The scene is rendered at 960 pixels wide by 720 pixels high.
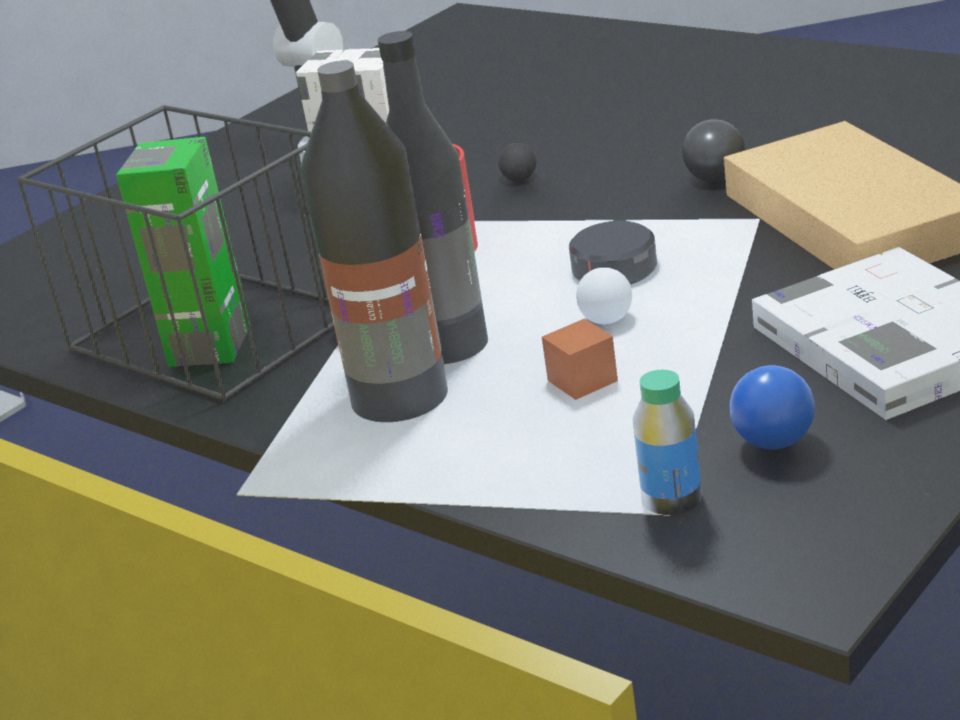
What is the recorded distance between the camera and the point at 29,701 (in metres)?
1.308

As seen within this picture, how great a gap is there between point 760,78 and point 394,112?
742mm

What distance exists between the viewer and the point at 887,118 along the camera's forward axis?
1.863m

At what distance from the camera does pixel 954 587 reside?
2150 millimetres

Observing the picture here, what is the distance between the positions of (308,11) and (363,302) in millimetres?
597

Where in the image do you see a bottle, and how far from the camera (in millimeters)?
[372,255], 1362 millimeters

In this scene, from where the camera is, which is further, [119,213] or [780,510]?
[119,213]

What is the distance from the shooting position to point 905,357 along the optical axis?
1359 millimetres

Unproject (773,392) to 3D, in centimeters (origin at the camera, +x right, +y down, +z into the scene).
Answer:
(22.8, 2.5, 128.5)

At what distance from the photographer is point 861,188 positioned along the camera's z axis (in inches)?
63.47

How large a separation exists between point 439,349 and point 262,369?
0.195 meters

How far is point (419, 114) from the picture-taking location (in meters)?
1.423

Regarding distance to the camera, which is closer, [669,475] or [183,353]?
[669,475]

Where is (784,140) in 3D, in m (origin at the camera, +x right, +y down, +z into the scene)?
(0.320, -0.231, 1.739)

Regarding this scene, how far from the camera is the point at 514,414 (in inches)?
56.08

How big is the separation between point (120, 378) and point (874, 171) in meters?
0.767

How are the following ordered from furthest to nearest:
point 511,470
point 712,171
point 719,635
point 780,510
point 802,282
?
point 712,171 → point 802,282 → point 511,470 → point 780,510 → point 719,635

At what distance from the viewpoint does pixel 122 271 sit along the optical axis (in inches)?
70.83
